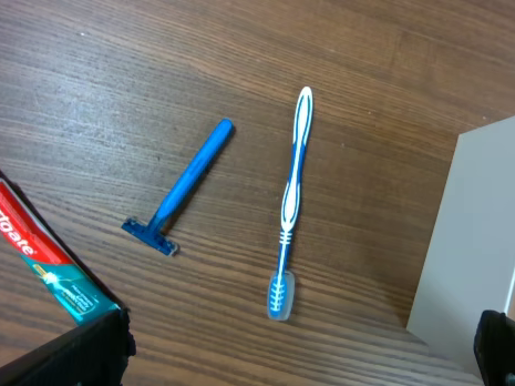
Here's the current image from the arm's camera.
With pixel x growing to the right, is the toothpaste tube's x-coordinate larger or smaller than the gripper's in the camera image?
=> Smaller
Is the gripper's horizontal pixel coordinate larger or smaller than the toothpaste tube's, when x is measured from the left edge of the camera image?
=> Larger
